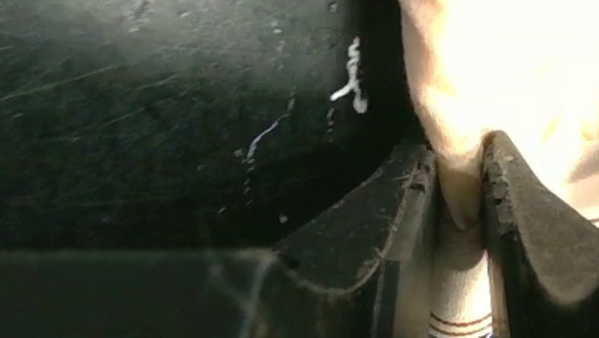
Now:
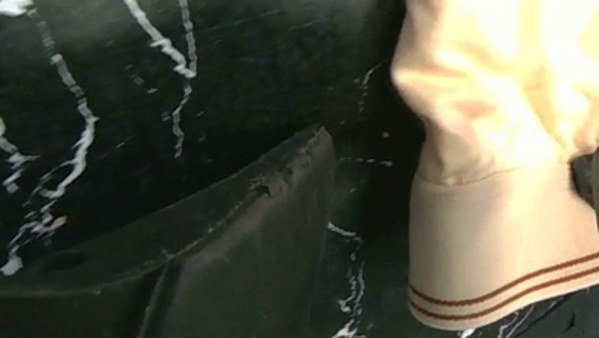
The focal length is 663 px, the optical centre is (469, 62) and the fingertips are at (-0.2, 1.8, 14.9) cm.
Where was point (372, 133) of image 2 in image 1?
[264, 219]
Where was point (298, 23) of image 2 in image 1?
[148, 82]
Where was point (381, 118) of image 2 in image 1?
[274, 200]
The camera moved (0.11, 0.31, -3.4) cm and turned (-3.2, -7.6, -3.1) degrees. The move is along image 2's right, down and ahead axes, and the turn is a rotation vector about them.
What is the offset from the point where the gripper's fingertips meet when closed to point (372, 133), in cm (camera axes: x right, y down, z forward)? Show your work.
Match in image 1: (264, 219)
Lens distortion: small
With the camera's turn undone = (264, 219) rotated by (3.2, 7.6, 3.1) degrees = (352, 168)
Disparity in y = 168 - 133 = 35 px
Pixels from centre = 168 - 62 = 106 px
Depth = (focal length · move down - pixels from centre · move ahead) / disparity = (663 · 0.31 - 106 · (-3.4)) / 35 = (205.53 - (-360.4)) / 35 = 565.93 / 35 = 16.2 cm
Right of the camera = (x - centre x) · depth / focal length = (372 - 469) · 16.2 / 663 = -2.4 cm
Down from the camera = (y - centre y) · depth / focal length = (133 - 62) · 16.2 / 663 = 1.7 cm
Offset = (right, down, depth) - fingertips = (-2.4, 1.7, 16.2) - (-0.2, 1.8, 14.9) = (-2.2, -0.1, 1.3) cm
Between the fingers? maybe
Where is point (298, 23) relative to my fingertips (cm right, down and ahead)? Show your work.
Match in image 1: (148, 82)
Lens distortion: small
With the camera's turn undone = (148, 82) rotated by (3.2, 7.6, 3.1) degrees = (251, 31)
Disparity in x = 251 - 298 = -47 px
Pixels from centre = 251 - 469 = -218 px
Depth = (focal length · move right - pixels from centre · move ahead) / disparity = (663 · 0.11 - (-218) · (-3.4)) / (-47) = (72.93 - 741.2) / (-47) = -668.27 / (-47) = 14.2 cm
Right of the camera = (x - centre x) · depth / focal length = (298 - 469) · 14.2 / 663 = -3.7 cm
Down from the camera = (y - centre y) · depth / focal length = (23 - 62) · 14.2 / 663 = -0.8 cm
Offset = (right, down, depth) - fingertips = (-3.7, -0.8, 14.2) - (-0.2, 1.8, 14.9) = (-3.5, -2.6, -0.7) cm
Between the fingers? no
